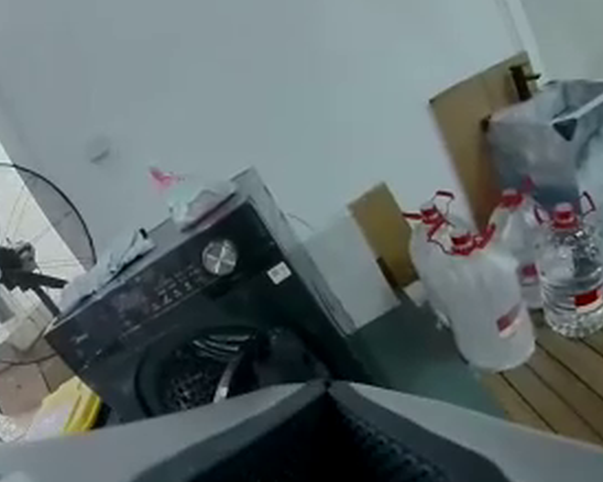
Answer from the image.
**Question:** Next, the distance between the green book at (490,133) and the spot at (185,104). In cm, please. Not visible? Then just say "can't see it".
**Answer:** can't see it

**Question:** machine visible?
**Answer:** Yes.

